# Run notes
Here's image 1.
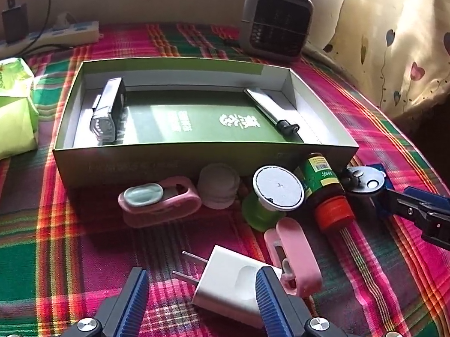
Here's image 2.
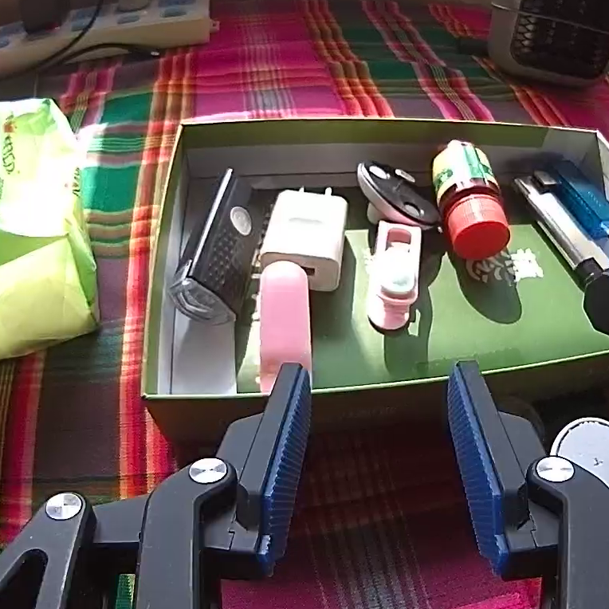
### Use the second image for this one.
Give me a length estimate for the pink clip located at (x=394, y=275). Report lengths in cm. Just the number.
4.7

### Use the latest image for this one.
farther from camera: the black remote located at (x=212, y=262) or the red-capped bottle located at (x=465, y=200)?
red-capped bottle

